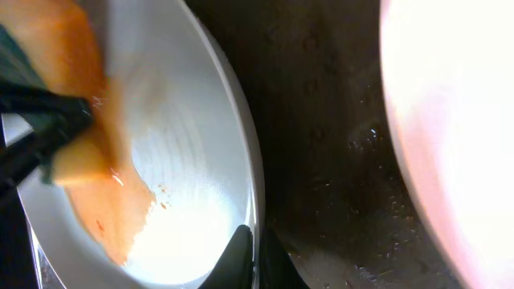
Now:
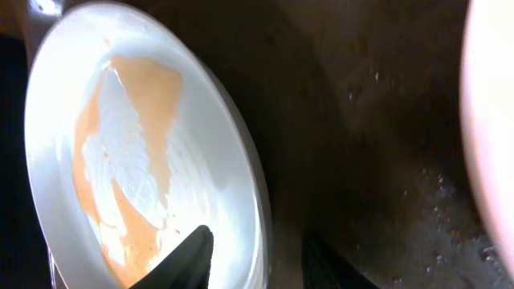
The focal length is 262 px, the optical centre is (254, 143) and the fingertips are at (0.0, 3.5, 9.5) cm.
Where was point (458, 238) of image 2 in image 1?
[412, 224]
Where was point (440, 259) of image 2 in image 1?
[397, 245]
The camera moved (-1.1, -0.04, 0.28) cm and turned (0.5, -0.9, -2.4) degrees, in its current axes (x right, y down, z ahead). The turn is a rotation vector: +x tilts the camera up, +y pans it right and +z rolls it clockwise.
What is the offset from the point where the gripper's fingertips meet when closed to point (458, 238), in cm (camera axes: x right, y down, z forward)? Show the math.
Match in image 1: (412, 224)
Lens distortion: small
Corrected for the turn = (412, 224) rotated by (-0.5, 0.9, 2.4) degrees = (414, 234)
Disparity in x = 414 - 458 = -44 px
Pixels from centre = 414 - 254 = 160 px
Depth = (focal length * move right - pixels from centre * move ahead) / disparity = (262 * (-1.1) - 160 * 0.28) / (-44) = (-288.2 - 44.8) / (-44) = -333 / (-44) = 7.6 cm
Right of the camera = (x - centre x) * depth / focal length = (458 - 254) * 7.6 / 262 = 5.9 cm
Down from the camera = (y - centre y) * depth / focal length = (238 - 143) * 7.6 / 262 = 2.8 cm
Offset = (right, down, depth) - fingertips = (5.9, 2.8, 7.6) - (0.0, 3.5, 9.5) = (5.9, -0.7, -1.9) cm
Between the fingers? no
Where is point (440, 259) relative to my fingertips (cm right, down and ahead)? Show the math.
Match in image 1: (397, 245)
Lens distortion: small
Corrected for the turn = (397, 245) rotated by (-0.5, 0.9, 2.4) degrees = (398, 255)
Disparity in x = 398 - 440 = -42 px
Pixels from centre = 398 - 254 = 144 px
Depth = (focal length * move right - pixels from centre * move ahead) / disparity = (262 * (-1.1) - 144 * 0.28) / (-42) = (-288.2 - 40.32) / (-42) = -328.52 / (-42) = 7.8 cm
Right of the camera = (x - centre x) * depth / focal length = (440 - 254) * 7.8 / 262 = 5.5 cm
Down from the camera = (y - centre y) * depth / focal length = (259 - 143) * 7.8 / 262 = 3.5 cm
Offset = (right, down, depth) - fingertips = (5.5, 3.5, 7.8) - (0.0, 3.5, 9.5) = (5.5, 0.0, -1.7) cm
Between the fingers? no
